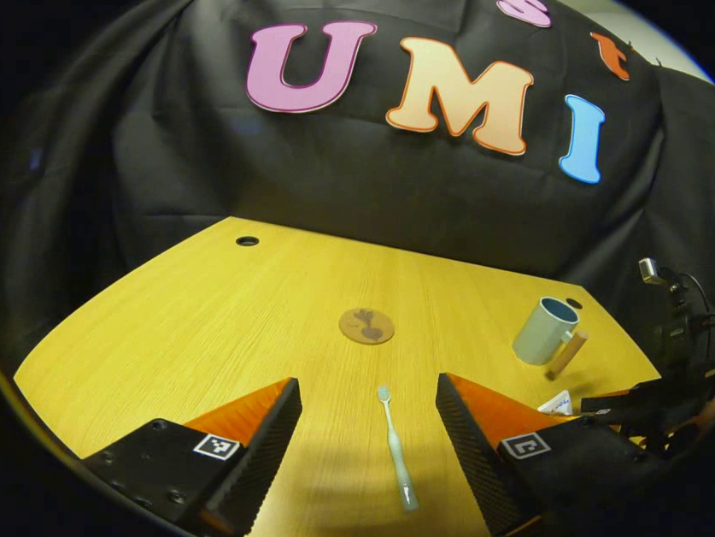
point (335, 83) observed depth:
48.0 cm
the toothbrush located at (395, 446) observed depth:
21.0 cm
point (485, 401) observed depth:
10.6 cm
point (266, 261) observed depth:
52.5 cm
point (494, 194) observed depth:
58.1 cm
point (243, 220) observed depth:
71.1 cm
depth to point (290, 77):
47.8 cm
